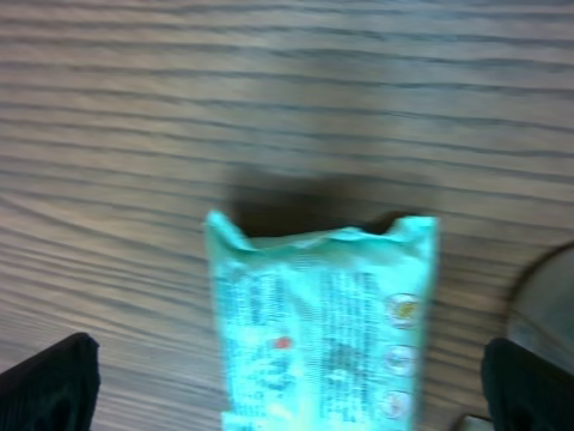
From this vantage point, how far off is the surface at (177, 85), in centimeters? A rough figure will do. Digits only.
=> 15
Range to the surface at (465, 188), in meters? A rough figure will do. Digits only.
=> 0.14
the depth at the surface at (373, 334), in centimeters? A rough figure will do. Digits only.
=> 14
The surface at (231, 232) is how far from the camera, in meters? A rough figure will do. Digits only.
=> 0.14
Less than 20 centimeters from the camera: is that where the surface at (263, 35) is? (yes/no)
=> yes
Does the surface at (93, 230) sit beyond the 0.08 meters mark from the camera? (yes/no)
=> yes
